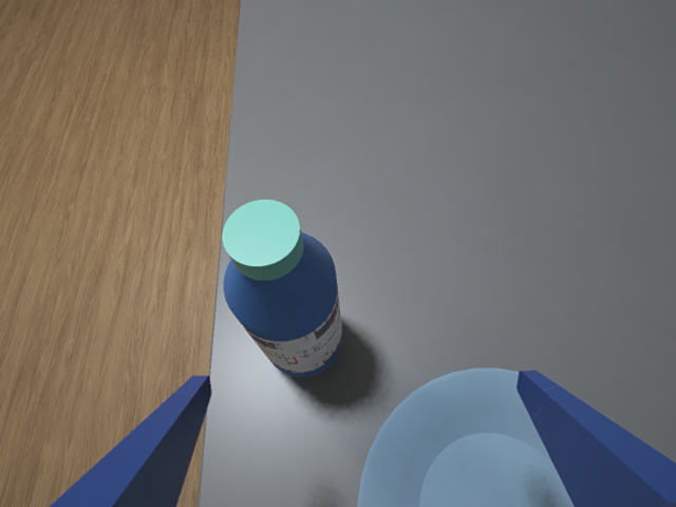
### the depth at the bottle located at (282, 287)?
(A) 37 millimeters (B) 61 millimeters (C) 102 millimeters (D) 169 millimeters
D

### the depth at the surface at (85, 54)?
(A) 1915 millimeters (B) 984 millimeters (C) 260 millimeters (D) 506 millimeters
A

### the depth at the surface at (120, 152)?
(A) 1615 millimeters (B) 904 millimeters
A

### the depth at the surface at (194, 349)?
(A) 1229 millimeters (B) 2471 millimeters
A

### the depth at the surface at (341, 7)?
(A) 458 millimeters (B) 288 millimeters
A

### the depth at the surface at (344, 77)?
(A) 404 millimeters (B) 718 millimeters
A

